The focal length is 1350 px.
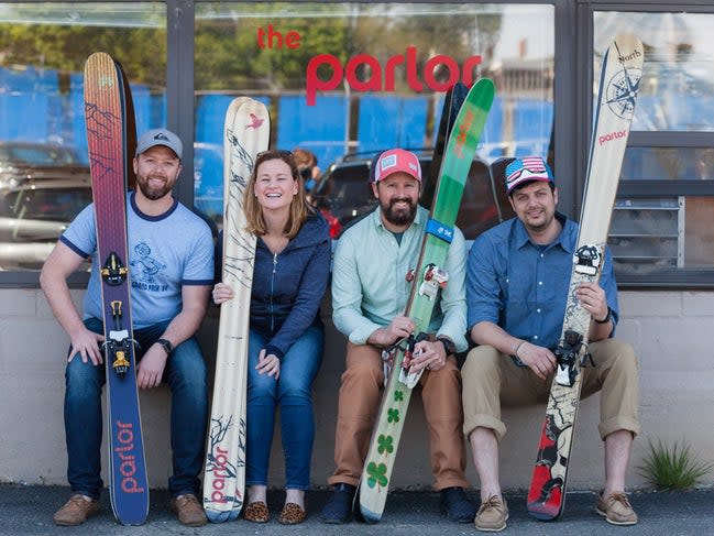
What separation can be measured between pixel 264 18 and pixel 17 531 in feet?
8.16

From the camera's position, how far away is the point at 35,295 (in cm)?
546

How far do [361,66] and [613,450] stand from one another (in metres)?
2.32

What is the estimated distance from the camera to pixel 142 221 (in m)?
5.07

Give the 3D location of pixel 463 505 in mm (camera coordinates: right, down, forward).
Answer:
(379, 844, 4795)

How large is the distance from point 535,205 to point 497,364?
1.94ft

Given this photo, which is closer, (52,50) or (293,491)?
(293,491)

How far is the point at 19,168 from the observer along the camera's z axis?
586 centimetres

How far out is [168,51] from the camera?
557cm

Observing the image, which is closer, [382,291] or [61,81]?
[382,291]

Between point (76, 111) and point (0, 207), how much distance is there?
549 millimetres

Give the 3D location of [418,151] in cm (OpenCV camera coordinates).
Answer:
(29, -54, 629)

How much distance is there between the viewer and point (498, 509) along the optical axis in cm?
468

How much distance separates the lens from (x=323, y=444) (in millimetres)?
5406

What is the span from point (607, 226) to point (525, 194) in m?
0.32

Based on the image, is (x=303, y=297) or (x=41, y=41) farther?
(x=41, y=41)

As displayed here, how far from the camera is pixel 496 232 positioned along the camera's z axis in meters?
5.05

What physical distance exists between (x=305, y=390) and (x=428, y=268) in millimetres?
634

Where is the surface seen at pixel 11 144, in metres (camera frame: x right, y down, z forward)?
(-1.51, -0.54, 5.87)

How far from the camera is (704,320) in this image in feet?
17.9

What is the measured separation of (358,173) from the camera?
6320 millimetres
